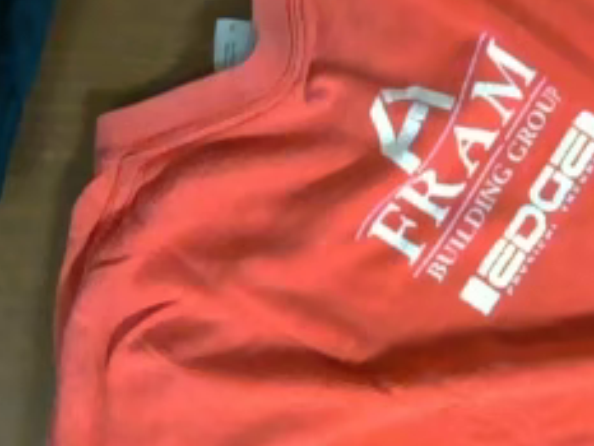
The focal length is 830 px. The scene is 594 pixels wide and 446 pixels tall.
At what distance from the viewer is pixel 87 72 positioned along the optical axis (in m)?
0.341

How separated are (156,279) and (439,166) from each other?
0.411 ft

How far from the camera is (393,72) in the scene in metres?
0.343

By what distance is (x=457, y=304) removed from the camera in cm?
34.6

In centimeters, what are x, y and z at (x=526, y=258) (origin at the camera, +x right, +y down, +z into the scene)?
(9.5, 1.5, 34.7)

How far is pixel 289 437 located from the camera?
0.343 meters

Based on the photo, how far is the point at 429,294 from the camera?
0.345m

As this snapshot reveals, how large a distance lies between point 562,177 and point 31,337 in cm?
23.0

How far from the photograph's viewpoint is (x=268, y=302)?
342 mm

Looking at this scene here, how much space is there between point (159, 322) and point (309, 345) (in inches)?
2.44

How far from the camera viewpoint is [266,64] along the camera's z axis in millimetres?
338

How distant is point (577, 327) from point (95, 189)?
8.11 inches

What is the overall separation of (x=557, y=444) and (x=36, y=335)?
219 millimetres

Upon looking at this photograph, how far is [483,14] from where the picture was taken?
1.128ft

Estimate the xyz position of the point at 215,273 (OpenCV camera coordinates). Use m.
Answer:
(-0.033, 0.020, 0.340)

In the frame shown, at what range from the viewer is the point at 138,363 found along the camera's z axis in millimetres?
340

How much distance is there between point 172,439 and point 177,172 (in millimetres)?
109

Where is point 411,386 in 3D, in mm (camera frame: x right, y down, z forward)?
(47, 67, 345)
